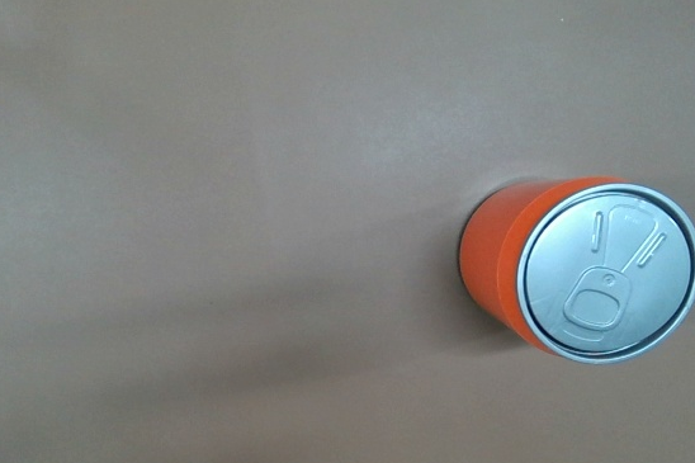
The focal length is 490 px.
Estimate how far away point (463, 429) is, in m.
0.694
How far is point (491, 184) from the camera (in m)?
0.622
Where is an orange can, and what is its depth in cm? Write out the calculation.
Pixel: (585, 264)
Opposite edges: (580, 178), (580, 360)
Size in the image = 360 - 178 = 182 px
Physical size ≈ 17.0 cm
Depth = focal length · physical size / size in the image = 490 · 17.0 / 182 = 45.8 cm
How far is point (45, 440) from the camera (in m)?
0.725
